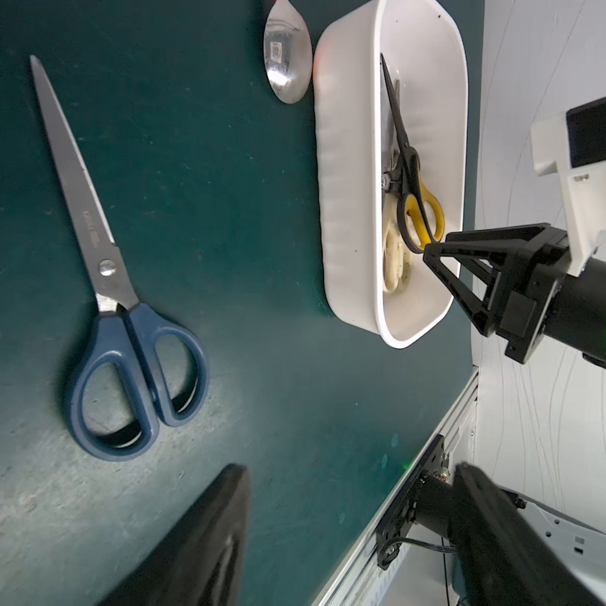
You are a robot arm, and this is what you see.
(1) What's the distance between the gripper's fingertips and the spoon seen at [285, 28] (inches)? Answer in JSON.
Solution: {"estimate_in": 9.4}
